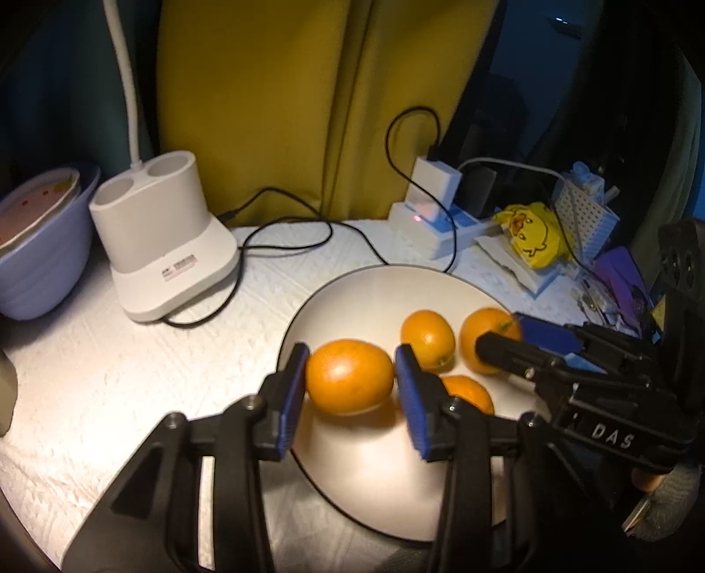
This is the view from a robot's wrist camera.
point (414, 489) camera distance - 0.11 meters
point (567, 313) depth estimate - 0.24 meters
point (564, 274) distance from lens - 0.30 meters
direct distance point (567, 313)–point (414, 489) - 0.27 meters
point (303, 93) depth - 0.16 meters
